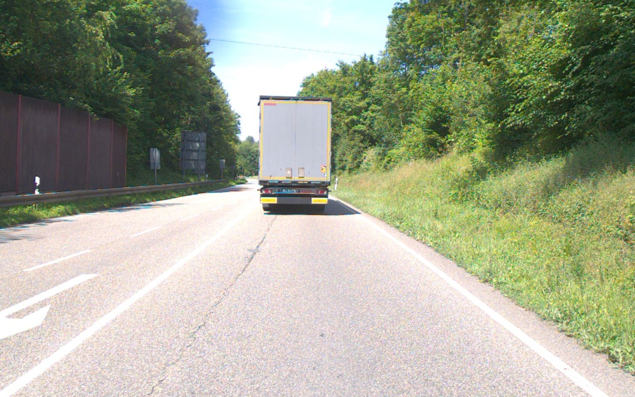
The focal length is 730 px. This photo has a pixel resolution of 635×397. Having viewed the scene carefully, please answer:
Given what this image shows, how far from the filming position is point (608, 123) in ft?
56.4

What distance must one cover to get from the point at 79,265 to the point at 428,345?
281 inches

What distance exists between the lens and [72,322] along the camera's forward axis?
7.36m

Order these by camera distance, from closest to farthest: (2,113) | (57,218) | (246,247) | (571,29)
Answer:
(246,247), (571,29), (57,218), (2,113)

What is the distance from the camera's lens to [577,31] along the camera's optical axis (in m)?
19.1

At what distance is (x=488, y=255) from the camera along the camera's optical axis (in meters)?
12.1

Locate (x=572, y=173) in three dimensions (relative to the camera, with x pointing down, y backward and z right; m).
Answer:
(-0.54, -16.30, 5.72)

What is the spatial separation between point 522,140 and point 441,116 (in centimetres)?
1322

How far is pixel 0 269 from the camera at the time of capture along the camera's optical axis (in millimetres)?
11436

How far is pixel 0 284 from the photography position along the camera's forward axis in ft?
32.6

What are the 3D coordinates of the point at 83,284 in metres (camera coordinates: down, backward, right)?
(1.08, -9.76, -3.09)

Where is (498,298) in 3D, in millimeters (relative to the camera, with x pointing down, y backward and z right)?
(1139, -8754, 2163)

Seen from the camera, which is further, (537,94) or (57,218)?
(57,218)

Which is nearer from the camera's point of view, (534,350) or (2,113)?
(534,350)

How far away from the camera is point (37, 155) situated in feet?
95.9

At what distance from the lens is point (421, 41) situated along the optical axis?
192ft

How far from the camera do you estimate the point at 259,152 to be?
2457 cm

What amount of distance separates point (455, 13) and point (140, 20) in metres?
23.6

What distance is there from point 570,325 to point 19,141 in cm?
2476

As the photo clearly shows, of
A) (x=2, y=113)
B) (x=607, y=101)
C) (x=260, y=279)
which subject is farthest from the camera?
(x=2, y=113)

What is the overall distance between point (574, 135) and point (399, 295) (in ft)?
41.7

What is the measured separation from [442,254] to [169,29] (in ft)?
142
